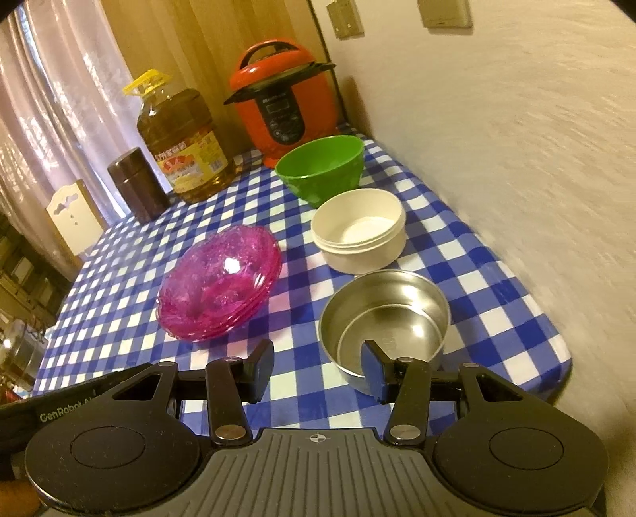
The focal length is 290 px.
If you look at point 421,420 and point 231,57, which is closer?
point 421,420

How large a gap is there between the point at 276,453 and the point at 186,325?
31.6 centimetres

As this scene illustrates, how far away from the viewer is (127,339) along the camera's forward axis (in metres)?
0.41

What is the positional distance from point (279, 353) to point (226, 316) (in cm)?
6.9

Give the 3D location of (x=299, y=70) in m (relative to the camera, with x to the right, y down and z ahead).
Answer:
(-0.034, -0.410, 0.495)

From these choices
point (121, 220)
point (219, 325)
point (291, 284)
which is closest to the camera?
point (219, 325)

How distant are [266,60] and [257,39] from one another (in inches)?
8.05

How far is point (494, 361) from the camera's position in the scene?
22.6 cm

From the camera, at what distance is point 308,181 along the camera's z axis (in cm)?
41.5

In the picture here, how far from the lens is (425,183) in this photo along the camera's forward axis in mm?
457

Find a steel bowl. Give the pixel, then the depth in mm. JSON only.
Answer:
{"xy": [383, 314], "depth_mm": 300}

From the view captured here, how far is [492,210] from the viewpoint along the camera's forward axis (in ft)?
0.96

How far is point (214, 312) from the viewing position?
0.37 m

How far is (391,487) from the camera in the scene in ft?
0.14

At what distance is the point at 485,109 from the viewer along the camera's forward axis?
0.22m

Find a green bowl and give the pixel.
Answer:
[322,167]

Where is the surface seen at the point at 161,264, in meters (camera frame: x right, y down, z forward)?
(-0.303, -0.021, 0.528)

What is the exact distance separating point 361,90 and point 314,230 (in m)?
0.42

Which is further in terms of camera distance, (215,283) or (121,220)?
(121,220)

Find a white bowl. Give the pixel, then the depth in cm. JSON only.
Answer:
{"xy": [357, 230], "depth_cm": 40.7}
